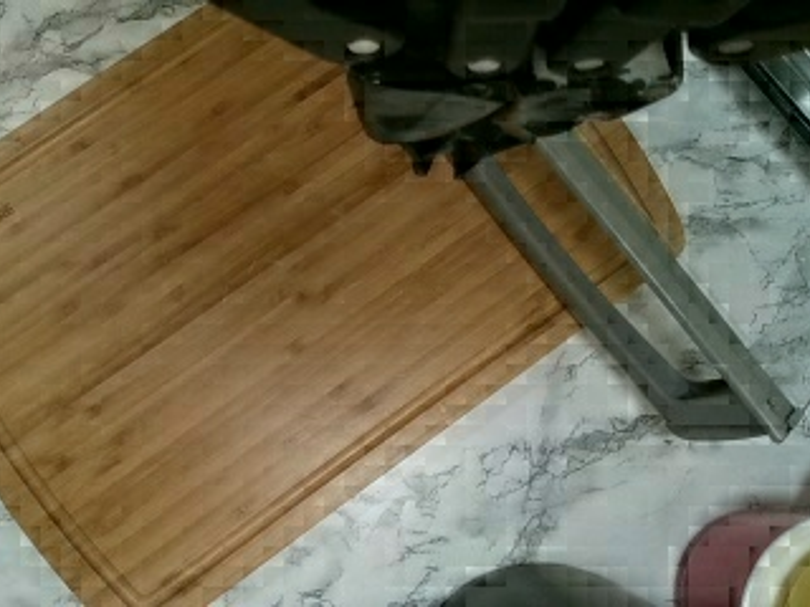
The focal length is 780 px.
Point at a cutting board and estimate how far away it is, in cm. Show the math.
Pixel: (239, 304)
Edge pixels: (58, 103), (349, 494)
Apparent size = sqrt((349 - 58)^2 + (494 - 103)^2) = 487 px
Physical size ≈ 29.6 cm
Depth = focal length * physical size / apparent size = 780 * 29.6 / 487 = 47.4 cm
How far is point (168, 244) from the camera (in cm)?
46.6
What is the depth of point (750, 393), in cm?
38.1
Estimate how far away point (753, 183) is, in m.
0.482
